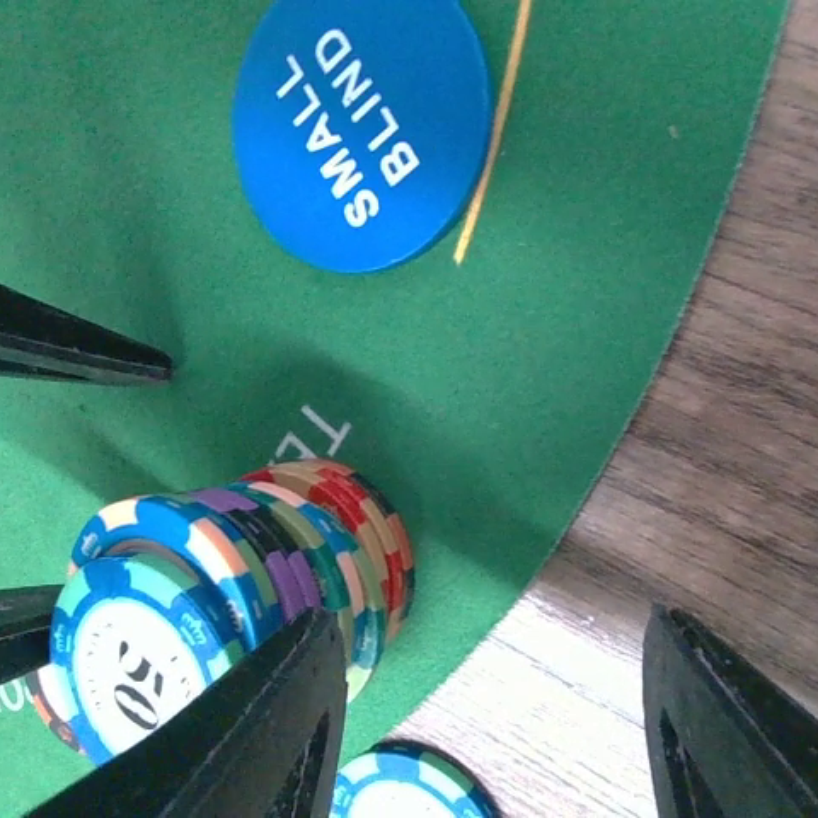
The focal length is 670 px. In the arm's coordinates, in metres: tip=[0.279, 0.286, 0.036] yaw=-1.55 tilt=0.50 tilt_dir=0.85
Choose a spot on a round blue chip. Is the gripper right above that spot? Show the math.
Round blue chip: at (363, 94)
Going straight down, the gripper lands at: (541, 596)
Offset right in the image ≈ -0.026 m
Offset up in the image ≈ 0.084 m
Image right, in the arm's axes = (cos(yaw), sin(yaw)) = (cos(-1.55), sin(-1.55)) = (0.021, -1.000)
Image up, in the arm's axes = (-sin(yaw), cos(yaw)) = (1.000, 0.021)
Move = offset right × image right + offset up × image up = -0.026 × (0.021, -1.000) + 0.084 × (1.000, 0.021) = (0.083, 0.028) m
New position = tip + move = (0.279, 0.286) + (0.083, 0.028) = (0.362, 0.314) m
Length of the move = √(0.083² + 0.028²) = 0.088 m
Lined up (within 0.02 m)? 0.088 ≥ 0.02, so no
